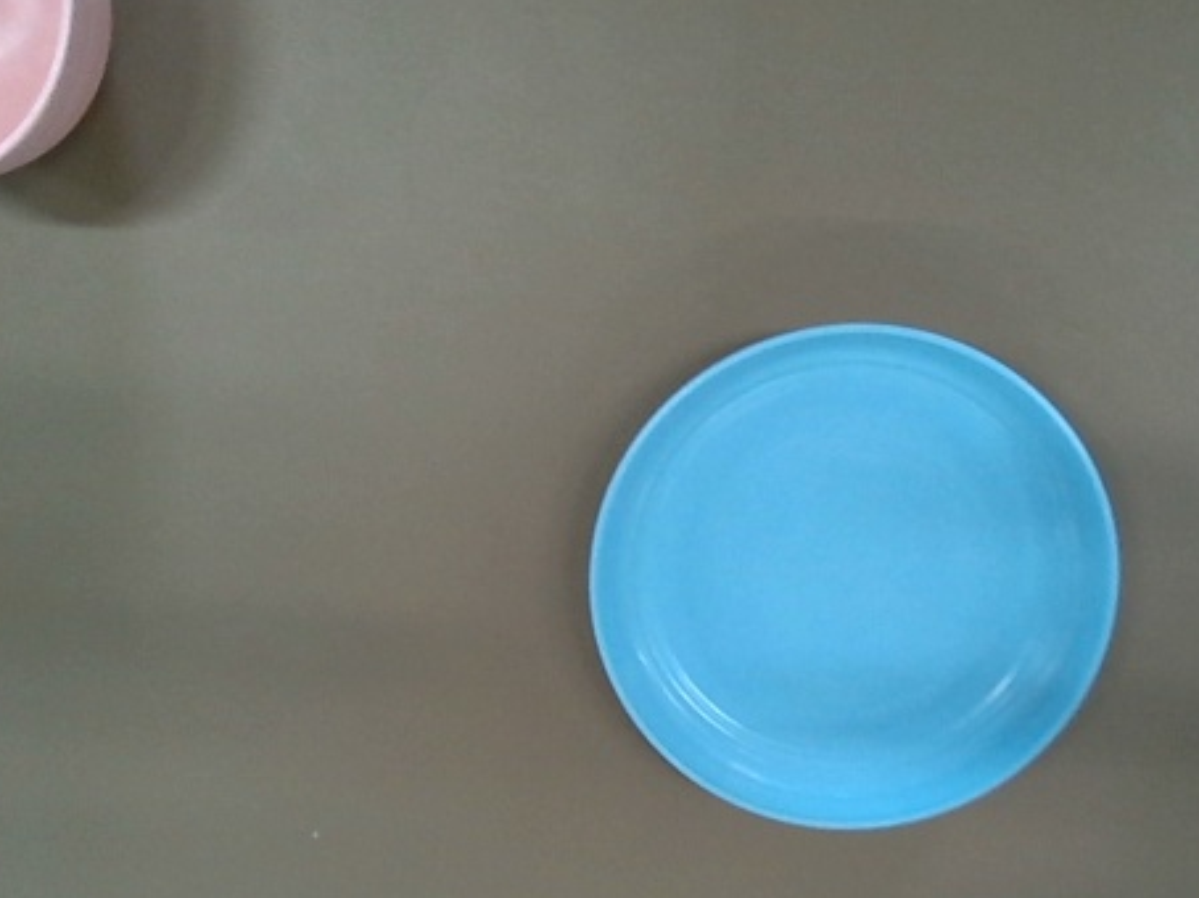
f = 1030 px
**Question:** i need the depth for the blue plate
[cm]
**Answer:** 40.1 centimetres.

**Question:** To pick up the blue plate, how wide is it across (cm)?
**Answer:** 20.0 centimetres.

